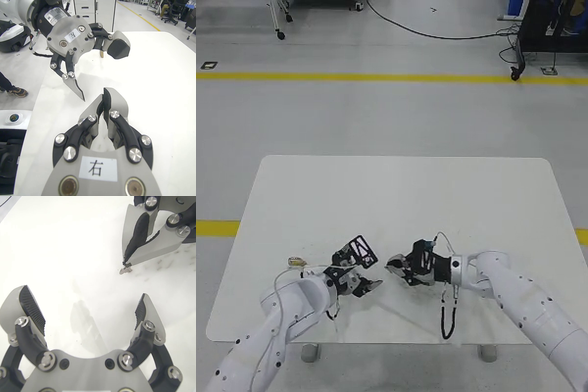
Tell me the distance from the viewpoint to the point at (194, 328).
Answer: Depth: 0.155 m.
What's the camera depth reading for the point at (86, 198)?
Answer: About 0.235 m.
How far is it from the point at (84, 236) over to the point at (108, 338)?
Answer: Straight line: 0.202 m.
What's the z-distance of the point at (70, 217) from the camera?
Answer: Looks like 0.235 m.
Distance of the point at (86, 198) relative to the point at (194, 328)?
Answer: About 0.327 m, straight-line.
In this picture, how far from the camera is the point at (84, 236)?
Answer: About 0.218 m.
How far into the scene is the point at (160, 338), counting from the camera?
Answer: The camera is 0.085 m from the point at (160, 338).
